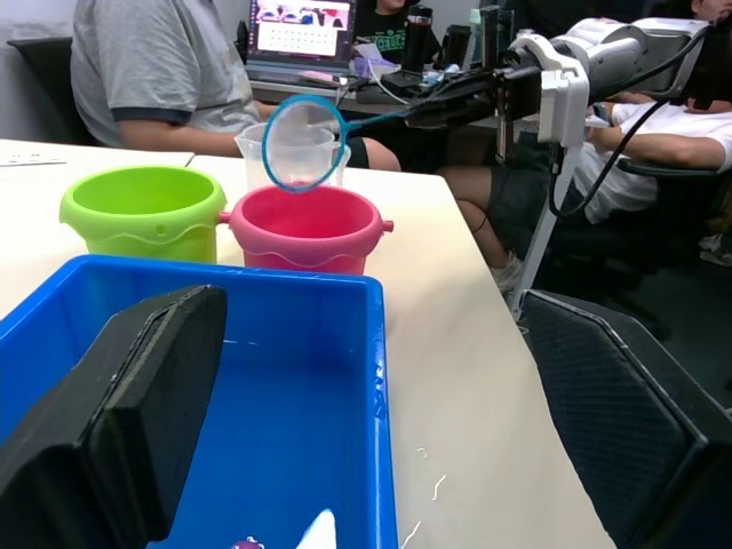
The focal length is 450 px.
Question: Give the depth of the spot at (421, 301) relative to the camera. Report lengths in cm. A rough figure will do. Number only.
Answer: 43

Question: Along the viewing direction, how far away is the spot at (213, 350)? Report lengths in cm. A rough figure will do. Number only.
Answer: 9

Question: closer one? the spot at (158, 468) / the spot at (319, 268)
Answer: spot at (158, 468)

